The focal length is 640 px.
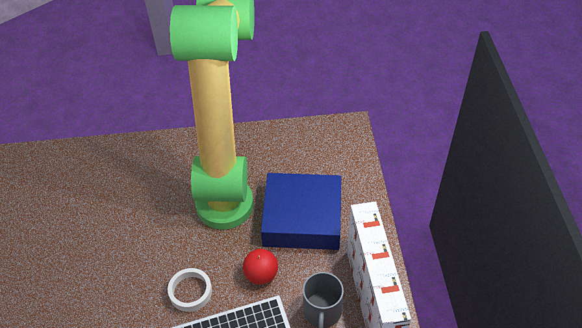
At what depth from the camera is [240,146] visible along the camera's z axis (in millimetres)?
1688

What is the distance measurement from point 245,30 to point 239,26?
0.016 meters

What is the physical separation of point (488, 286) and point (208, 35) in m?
1.025

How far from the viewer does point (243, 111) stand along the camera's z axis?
8.688ft

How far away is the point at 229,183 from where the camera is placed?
4.682 ft

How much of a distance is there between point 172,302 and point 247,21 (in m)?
0.631

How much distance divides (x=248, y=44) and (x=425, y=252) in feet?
4.224

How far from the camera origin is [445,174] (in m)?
2.006

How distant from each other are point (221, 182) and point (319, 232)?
248mm

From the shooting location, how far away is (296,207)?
1481 mm

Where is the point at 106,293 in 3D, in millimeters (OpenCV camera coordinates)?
(-413, 289, 1426)

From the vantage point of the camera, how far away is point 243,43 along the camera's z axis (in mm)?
2918

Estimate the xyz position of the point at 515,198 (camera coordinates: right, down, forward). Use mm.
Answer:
(517, 79, 1466)

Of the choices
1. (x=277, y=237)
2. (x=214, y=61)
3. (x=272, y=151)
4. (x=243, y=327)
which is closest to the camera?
(x=214, y=61)

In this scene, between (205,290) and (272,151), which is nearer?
(205,290)

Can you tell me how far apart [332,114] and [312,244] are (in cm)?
43.1

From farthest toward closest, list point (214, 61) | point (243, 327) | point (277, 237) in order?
point (277, 237)
point (243, 327)
point (214, 61)

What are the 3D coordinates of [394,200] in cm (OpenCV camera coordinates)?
(38.3, 13.3, 234.9)

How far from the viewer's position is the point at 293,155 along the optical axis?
1.664 m

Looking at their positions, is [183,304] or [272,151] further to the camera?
[272,151]

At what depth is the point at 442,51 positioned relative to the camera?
112.22 inches

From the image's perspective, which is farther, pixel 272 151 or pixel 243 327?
pixel 272 151

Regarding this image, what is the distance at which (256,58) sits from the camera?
2849mm
